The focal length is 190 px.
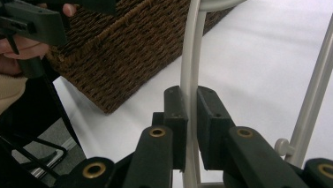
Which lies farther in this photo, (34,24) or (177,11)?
(177,11)

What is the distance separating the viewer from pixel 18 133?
3.392 ft

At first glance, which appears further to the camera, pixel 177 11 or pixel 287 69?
pixel 177 11

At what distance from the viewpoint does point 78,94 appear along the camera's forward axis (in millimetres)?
416

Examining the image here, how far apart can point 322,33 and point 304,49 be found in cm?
3.9

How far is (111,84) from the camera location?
0.32 m

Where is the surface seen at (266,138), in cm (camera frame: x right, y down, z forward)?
(11.3, 5.0, 21.4)

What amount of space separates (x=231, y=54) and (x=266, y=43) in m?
0.05

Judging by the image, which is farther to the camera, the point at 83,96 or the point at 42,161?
the point at 42,161

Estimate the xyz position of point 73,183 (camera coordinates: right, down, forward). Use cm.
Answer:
(-2.5, 2.4, 5.2)

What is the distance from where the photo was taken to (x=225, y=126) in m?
0.07

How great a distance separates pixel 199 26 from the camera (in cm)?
8.4

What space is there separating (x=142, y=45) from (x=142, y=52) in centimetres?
1.1

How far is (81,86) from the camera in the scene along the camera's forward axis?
291 mm

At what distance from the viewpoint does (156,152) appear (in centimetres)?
6.0

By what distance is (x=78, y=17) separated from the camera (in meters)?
0.46

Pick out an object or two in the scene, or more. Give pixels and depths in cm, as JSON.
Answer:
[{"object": "curved white bar", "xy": [189, 68], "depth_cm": 8.2}]

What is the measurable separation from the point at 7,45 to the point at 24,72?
45mm
